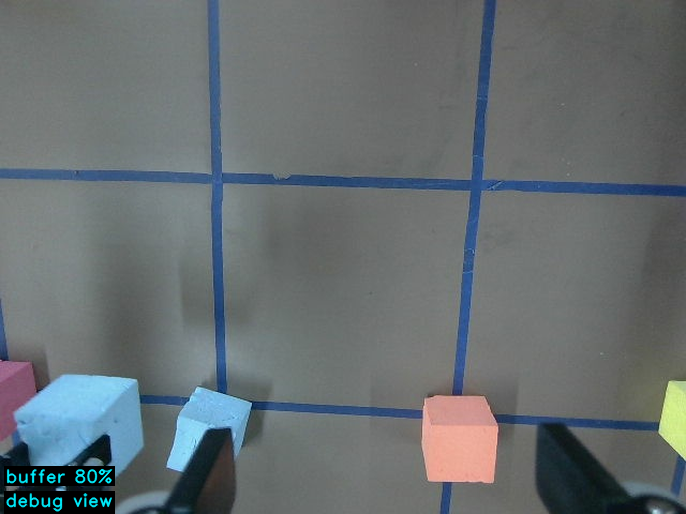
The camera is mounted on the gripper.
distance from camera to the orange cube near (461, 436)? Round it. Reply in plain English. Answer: Roughly 46 cm from the viewpoint.
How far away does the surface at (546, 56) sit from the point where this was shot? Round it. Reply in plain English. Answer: The surface at (546, 56) sits about 43 cm away.
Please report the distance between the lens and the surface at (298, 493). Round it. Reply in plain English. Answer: Estimated at 55 cm.
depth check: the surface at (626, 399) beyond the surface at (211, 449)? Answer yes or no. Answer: yes
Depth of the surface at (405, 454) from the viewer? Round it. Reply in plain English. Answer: The surface at (405, 454) sits about 53 cm away.
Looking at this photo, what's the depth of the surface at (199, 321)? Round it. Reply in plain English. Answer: Somewhere near 51 cm.
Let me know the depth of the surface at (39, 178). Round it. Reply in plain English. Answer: Estimated at 49 cm.
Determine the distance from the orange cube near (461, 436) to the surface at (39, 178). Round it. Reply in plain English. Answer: Roughly 48 cm.
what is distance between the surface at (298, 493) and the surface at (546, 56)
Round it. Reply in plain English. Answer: Somewhere around 51 cm.
